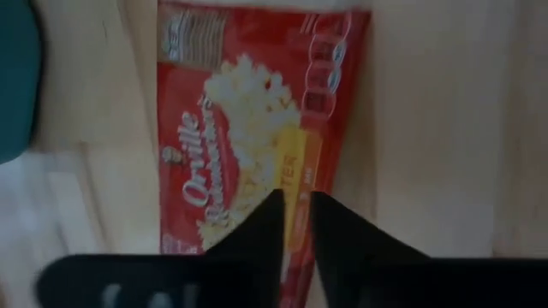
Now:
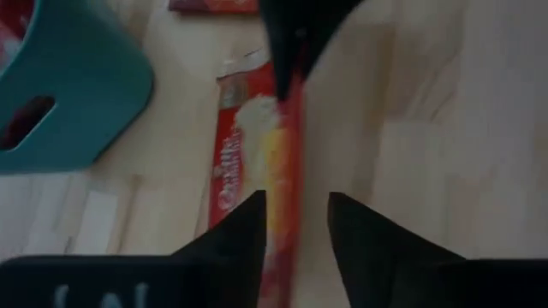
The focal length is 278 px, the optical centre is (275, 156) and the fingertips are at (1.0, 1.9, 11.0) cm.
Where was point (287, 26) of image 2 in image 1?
out of view
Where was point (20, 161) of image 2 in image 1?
out of view
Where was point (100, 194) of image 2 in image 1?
[58, 175]
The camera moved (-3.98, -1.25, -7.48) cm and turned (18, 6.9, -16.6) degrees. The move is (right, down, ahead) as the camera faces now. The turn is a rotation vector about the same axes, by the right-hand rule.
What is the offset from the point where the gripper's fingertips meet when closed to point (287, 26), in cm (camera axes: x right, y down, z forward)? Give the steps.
Match in image 1: out of view, so can't triangulate
Depth by eye ≈ 14.5 cm
Right of the camera = (x - centre x) * depth / focal length = (287 - 275) * 14.5 / 278 = 0.6 cm
Down from the camera = (y - centre y) * depth / focal length = (26 - 156) * 14.5 / 278 = -6.8 cm
Offset = (right, down, depth) - fingertips = (0.6, -6.8, 14.5) - (1.0, 1.9, 11.0) = (-0.4, -8.7, 3.5) cm
Is that point where the fingertips would close? no
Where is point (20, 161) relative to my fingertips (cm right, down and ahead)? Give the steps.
Match in image 1: out of view, so can't triangulate
Depth by eye ≈ 21.9 cm
Right of the camera ≈ -20.4 cm
Down from the camera ≈ 0.4 cm
Offset = (right, down, depth) - fingertips = (-20.4, 0.4, 21.9) - (1.0, 1.9, 11.0) = (-21.4, -1.5, 10.9) cm
Is that point where the fingertips would close? no
